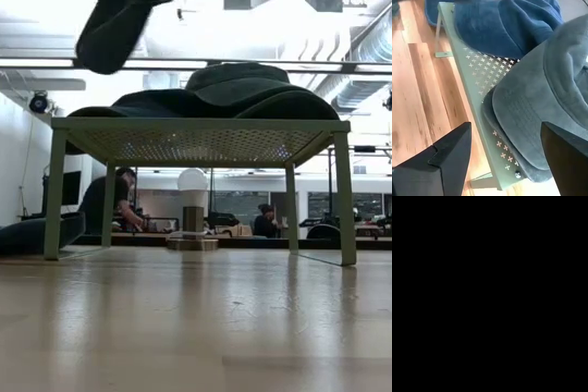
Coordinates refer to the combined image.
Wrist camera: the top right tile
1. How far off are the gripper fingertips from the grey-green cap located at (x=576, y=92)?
Looks like 12.2 cm.
